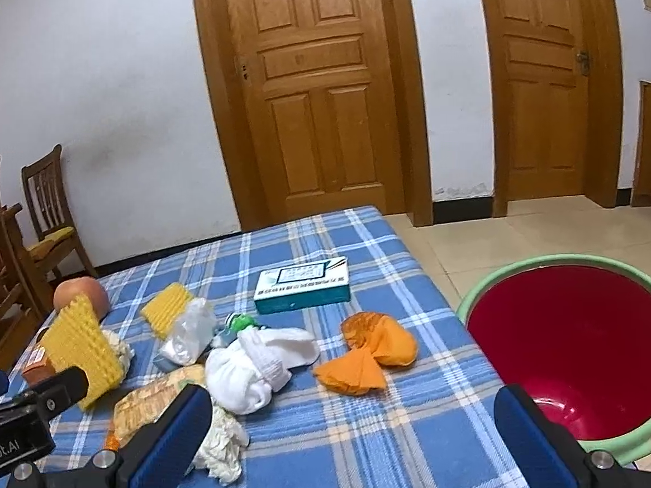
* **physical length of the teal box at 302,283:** 9.6 centimetres
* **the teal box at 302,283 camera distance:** 33.2 centimetres
